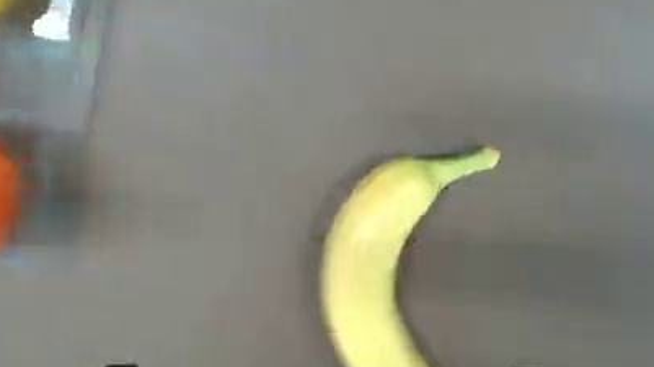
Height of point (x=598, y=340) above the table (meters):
0.000
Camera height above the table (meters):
0.358
